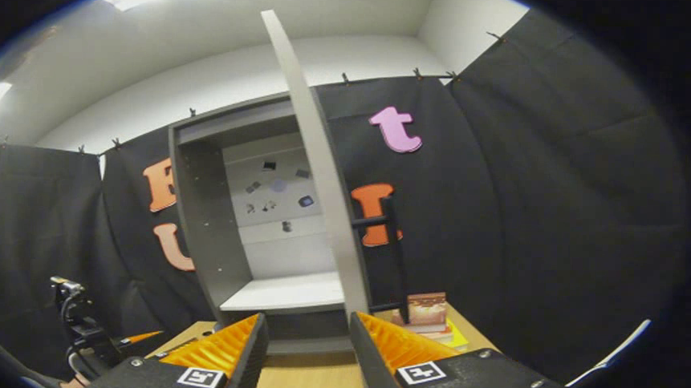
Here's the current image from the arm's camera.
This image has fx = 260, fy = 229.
Query: Is the cabinet at (212, 204) or the spot at (195, 333) the nearer one?
Result: the cabinet at (212, 204)
Query: Is the spot at (420, 206) at less than 19 inches from the camera?
Result: nope
Query: In this picture, how far from the camera is the spot at (286, 234)?
Result: 37.0 inches
Query: From where this photo was taken, how far away is the spot at (417, 74)?
Result: 47.1 inches
Query: Compute the depth of the spot at (176, 236) in camera coordinates.
Result: 41.0 inches
Query: distance from camera to the spot at (352, 162)?
Result: 42.5 inches
